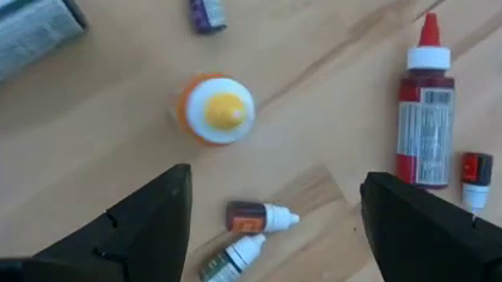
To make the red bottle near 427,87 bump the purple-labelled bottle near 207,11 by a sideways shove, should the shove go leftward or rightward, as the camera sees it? leftward
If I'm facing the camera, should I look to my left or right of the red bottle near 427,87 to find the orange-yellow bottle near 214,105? right
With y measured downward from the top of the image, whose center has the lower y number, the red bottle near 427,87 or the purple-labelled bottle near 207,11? the purple-labelled bottle
